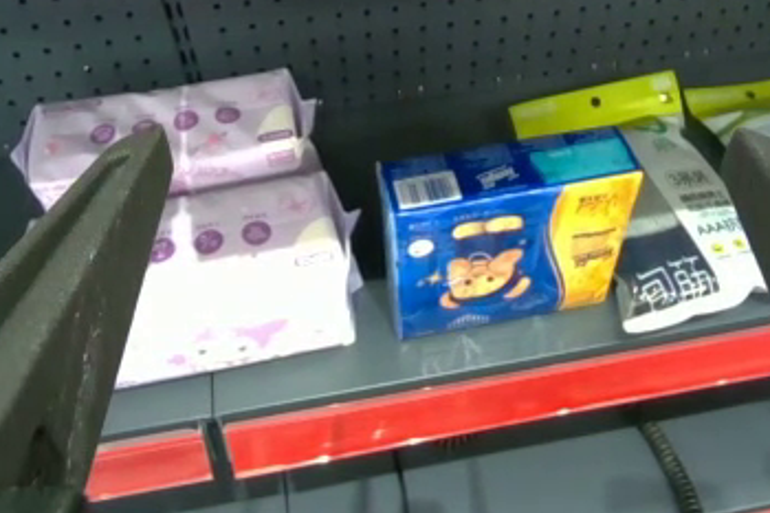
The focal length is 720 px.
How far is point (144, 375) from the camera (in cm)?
50.0
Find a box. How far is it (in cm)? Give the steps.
Location: (509, 212)
Edge pixels: (388, 251), (629, 212)
Size in the image = √((629 − 388)² + (251 − 212)²) = 244 px
Actual size ≈ 16.1 cm
Distance = focal length × actual size ÷ size in the image = 720 × 16.1 ÷ 244 = 47.5 cm
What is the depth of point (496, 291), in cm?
50.9
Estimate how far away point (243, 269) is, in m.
0.469
